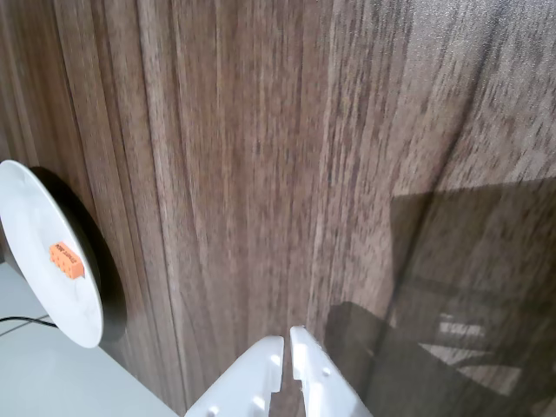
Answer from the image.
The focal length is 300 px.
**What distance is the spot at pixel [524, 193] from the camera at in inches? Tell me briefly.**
The spot at pixel [524, 193] sits about 3.4 in away.

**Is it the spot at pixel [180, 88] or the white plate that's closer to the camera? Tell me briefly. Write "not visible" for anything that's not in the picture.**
The spot at pixel [180, 88] sits closer.

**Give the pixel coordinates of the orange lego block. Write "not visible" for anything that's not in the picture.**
[66, 261]

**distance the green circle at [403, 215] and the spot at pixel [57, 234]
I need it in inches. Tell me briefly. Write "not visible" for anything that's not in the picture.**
not visible

